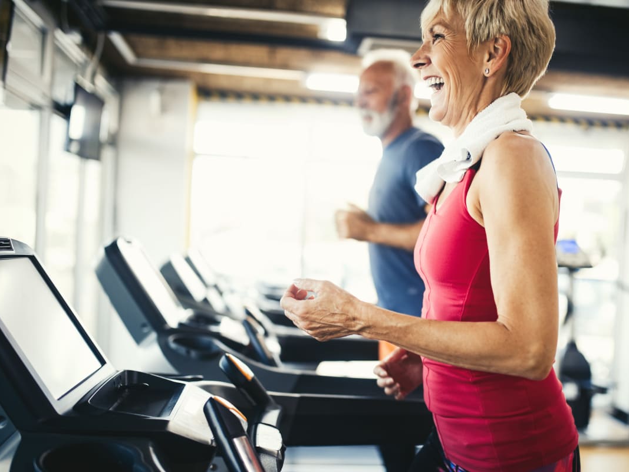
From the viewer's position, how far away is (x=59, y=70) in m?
3.74

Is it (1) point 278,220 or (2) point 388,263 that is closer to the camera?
(2) point 388,263

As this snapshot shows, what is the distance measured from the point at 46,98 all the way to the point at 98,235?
1982 mm

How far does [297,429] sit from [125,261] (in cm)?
81

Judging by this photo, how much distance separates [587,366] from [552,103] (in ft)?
7.68

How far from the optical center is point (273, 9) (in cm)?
360

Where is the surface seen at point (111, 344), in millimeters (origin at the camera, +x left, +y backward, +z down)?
(2032, -5334, 1082)

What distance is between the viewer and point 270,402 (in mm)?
1319

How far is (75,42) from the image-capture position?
3786mm

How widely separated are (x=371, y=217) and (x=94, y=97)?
2.40 meters

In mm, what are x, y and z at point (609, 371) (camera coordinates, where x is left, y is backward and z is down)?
(-3273, -5764, 1509)

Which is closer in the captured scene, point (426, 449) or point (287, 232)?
point (426, 449)

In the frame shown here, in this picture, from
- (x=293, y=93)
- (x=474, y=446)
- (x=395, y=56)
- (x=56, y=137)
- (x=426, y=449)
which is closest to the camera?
(x=474, y=446)

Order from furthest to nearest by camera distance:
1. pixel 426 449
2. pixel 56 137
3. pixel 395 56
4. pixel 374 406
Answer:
pixel 56 137
pixel 395 56
pixel 374 406
pixel 426 449

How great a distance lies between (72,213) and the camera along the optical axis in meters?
4.25

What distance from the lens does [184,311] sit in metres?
2.33

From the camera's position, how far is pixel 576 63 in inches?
131

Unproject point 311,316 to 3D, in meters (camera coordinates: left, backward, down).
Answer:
(0.00, -0.93, 0.14)

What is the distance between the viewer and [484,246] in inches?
35.6

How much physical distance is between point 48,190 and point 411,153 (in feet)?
8.39

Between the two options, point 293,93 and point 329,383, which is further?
point 293,93

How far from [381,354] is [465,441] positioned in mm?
1023

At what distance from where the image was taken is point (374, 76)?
2464 mm
